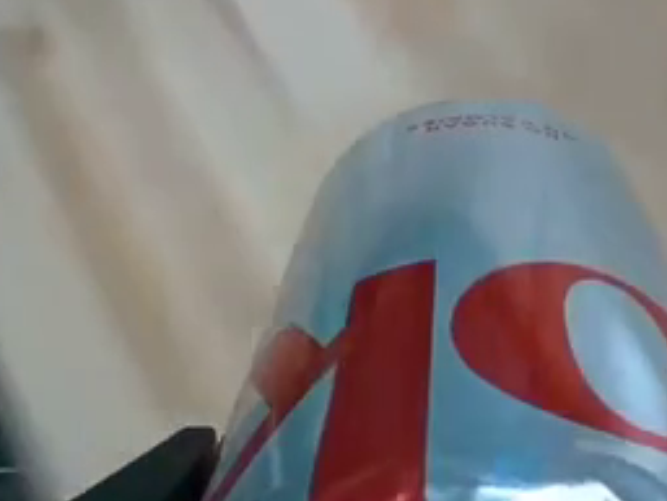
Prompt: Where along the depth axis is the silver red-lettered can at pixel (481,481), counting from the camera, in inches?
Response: 2.4

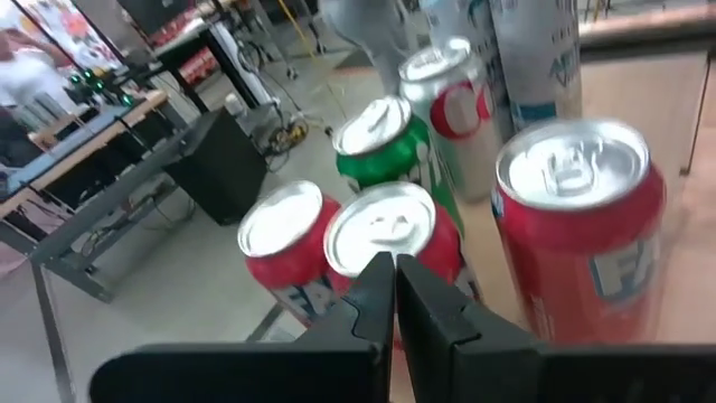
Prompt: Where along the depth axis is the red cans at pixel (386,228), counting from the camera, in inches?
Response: 6.3

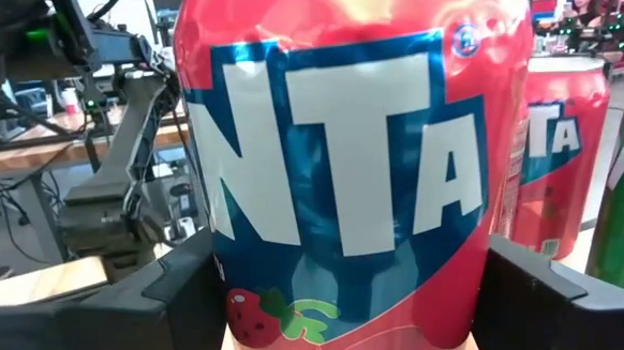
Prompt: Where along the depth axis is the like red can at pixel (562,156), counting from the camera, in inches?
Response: 7.3

